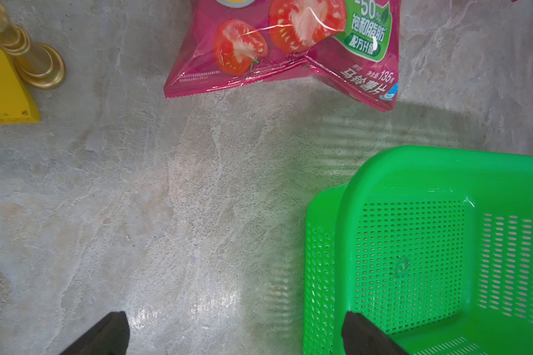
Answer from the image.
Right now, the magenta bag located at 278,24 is 6.4 in from the gripper tips.
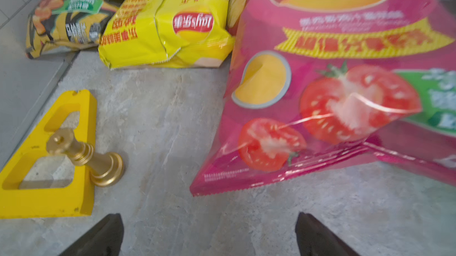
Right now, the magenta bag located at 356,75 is 4.1 in from the gripper tips.
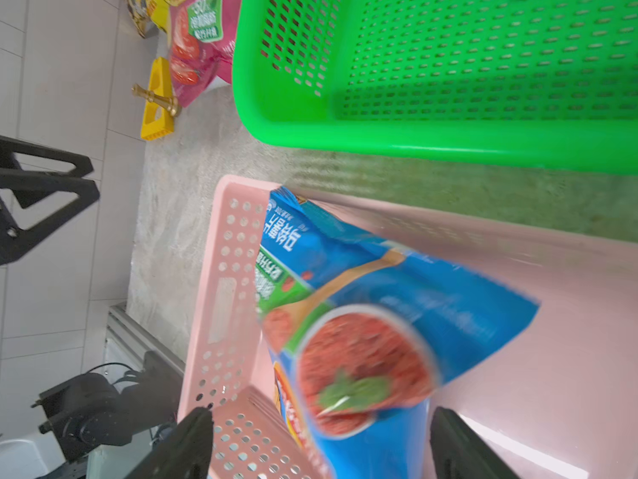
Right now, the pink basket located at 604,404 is 7.3 in from the gripper tips.
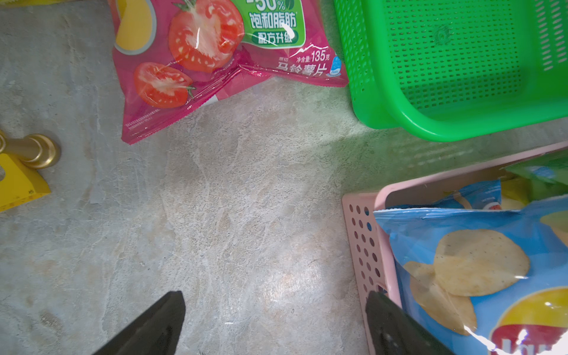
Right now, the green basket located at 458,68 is 15.0 in from the gripper tips.
